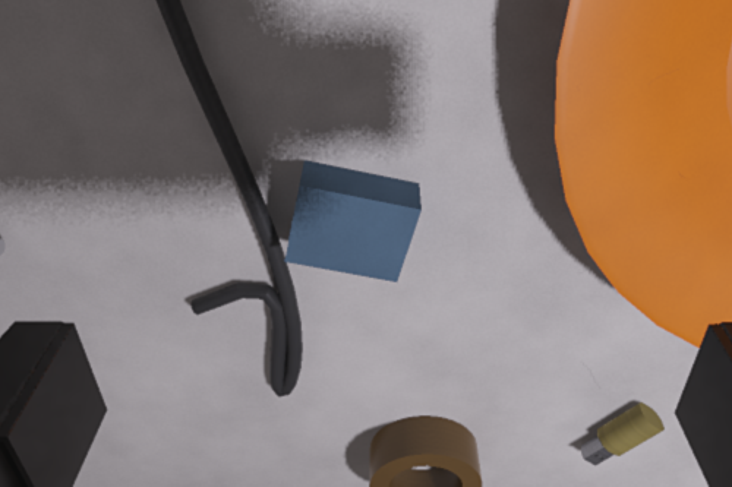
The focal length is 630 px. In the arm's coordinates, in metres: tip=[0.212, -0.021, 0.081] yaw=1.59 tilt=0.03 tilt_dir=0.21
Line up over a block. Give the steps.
Block: pixel (353, 221)
Going straight down, the gripper lands at: (385, 110)
Offset right in the picture ≈ -0.010 m
Offset up in the picture ≈ -0.031 m
Picture right, in the arm's axes = (cos(yaw), sin(yaw)) = (cos(1.59), sin(1.59)) = (-0.019, 1.000)
Picture up, in the arm's axes = (-sin(yaw), cos(yaw)) = (-1.000, -0.019)
Move = offset right · picture right + offset up · picture up = -0.010 · (-0.019, 1.000) + (-0.031) · (-1.000, -0.019) = (0.031, -0.009) m
Target = tip + move = (0.212, -0.021) + (0.031, -0.009) = (0.243, -0.030) m
Length of the move = √(0.031² + (-0.009)²) = 0.032 m
Lined up already (within 0.02 m)? 0.032 ≥ 0.02, so no
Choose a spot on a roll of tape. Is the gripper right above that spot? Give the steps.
Roll of tape: pixel (425, 449)
Going straight down, the gripper lands at: (385, 110)
Offset right in the picture ≈ 0.016 m
Offset up in the picture ≈ -0.145 m
Picture right, in the arm's axes = (cos(yaw), sin(yaw)) = (cos(1.59), sin(1.59)) = (-0.019, 1.000)
Picture up, in the arm's axes = (-sin(yaw), cos(yaw)) = (-1.000, -0.019)
Move = offset right · picture right + offset up · picture up = 0.016 · (-0.019, 1.000) + (-0.145) · (-1.000, -0.019) = (0.145, 0.019) m
Target = tip + move = (0.212, -0.021) + (0.145, 0.019) = (0.357, -0.002) m
Length of the move = √(0.145² + 0.019²) = 0.146 m
Lined up (within 0.02 m)? 0.146 ≥ 0.02, so no
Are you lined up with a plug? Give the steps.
Plug: pixel (622, 433)
Going straight down, the gripper lands at: (385, 110)
Offset right in the picture ≈ 0.098 m
Offset up in the picture ≈ -0.144 m
Picture right, in the arm's axes = (cos(yaw), sin(yaw)) = (cos(1.59), sin(1.59)) = (-0.019, 1.000)
Picture up, in the arm's axes = (-sin(yaw), cos(yaw)) = (-1.000, -0.019)
Move = offset right · picture right + offset up · picture up = 0.098 · (-0.019, 1.000) + (-0.144) · (-1.000, -0.019) = (0.142, 0.101) m
Target = tip + move = (0.212, -0.021) + (0.142, 0.101) = (0.354, 0.080) m
Length of the move = √(0.142² + 0.101²) = 0.174 m
Lined up (within 0.02 m)? 0.174 ≥ 0.02, so no
